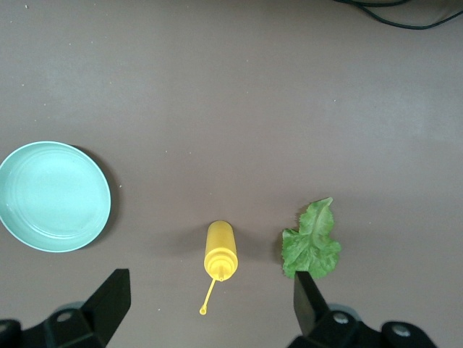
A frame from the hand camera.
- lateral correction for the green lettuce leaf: Right.
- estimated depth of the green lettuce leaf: 21.1 inches.
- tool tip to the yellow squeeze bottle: 9.0 inches.
